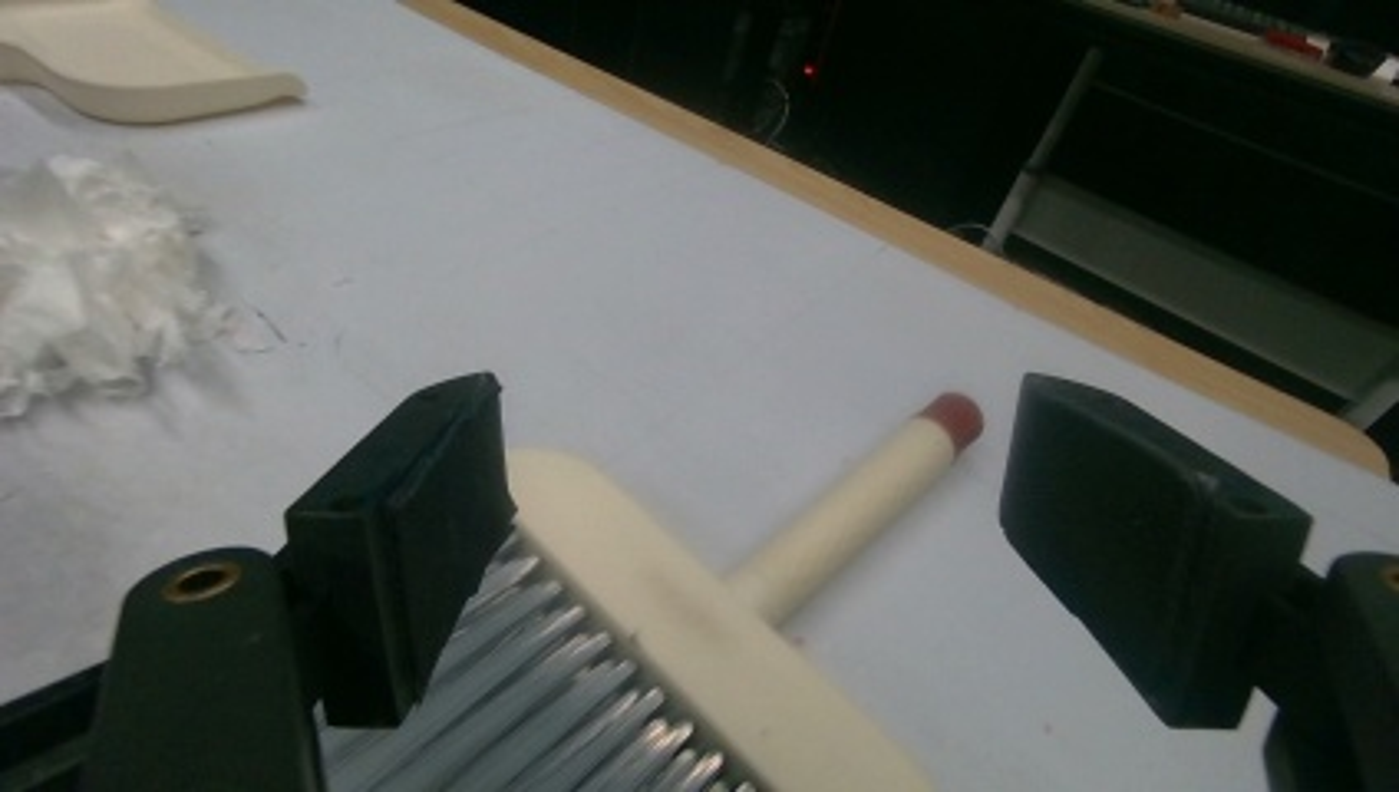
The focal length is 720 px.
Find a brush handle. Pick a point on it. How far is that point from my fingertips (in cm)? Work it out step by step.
Where the fingertips would meet: pixel (755, 437), depth ≈ 11.2 cm
Brush handle: pixel (872, 496), depth ≈ 25.0 cm
Ahead = object depth − fingertip depth = 25.0 − 11.2 = 13.8 cm
Right of the fingertips ≈ 5.2 cm
Down from the fingertips ≈ 2.9 cm
Total distance = √(ahead² + right² + down²) = √(13.8² + 5.2² + 2.9²) = 15.0 cm
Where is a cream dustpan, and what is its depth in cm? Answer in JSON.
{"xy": [123, 61], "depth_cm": 39.1}
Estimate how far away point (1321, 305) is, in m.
1.328
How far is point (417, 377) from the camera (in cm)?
25.6
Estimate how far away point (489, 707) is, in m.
0.171
